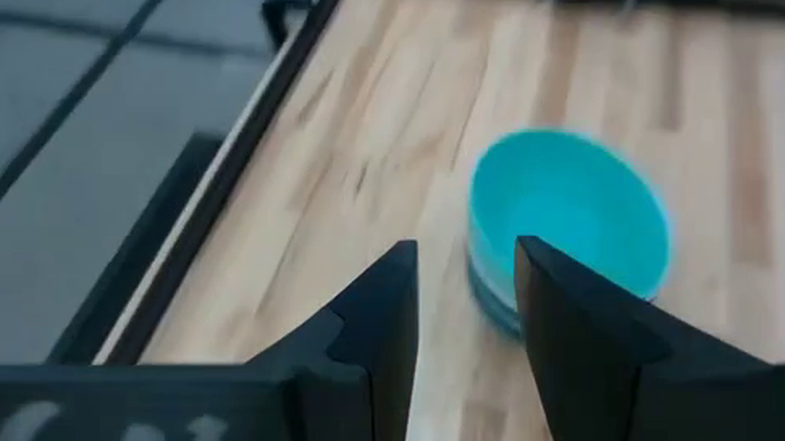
1. In a straight line, how far is the bright cyan bowl at x=569, y=217 from the fingertips? Roughly is fine. Answer in a sentence.
From the fingertips, the distance to the bright cyan bowl at x=569, y=217 comes to 348 mm.
